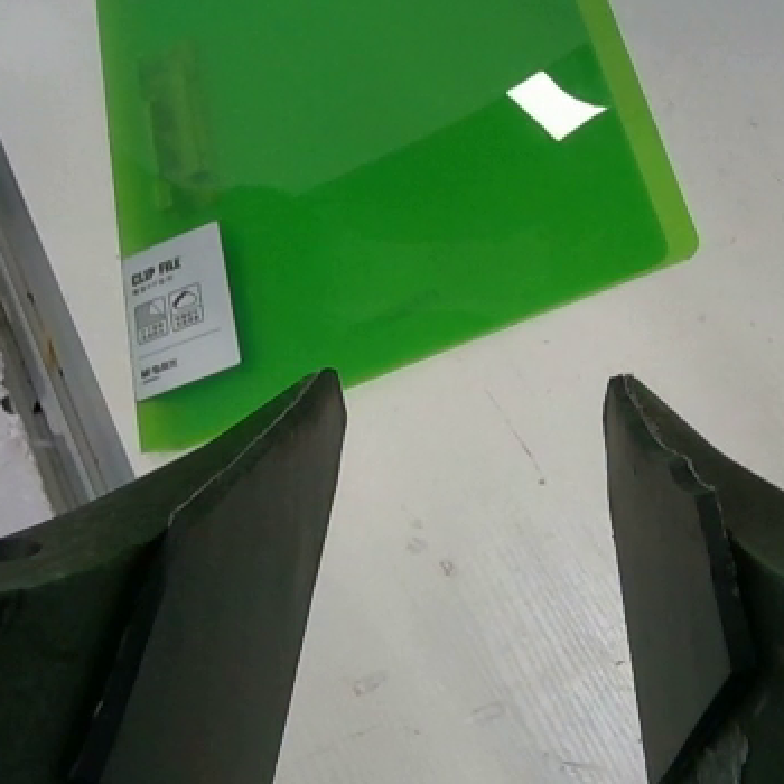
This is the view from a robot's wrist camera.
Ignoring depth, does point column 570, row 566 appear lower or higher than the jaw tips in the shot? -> Lower.
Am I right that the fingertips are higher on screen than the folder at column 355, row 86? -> Nope.
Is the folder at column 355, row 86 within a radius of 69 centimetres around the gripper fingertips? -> Yep.
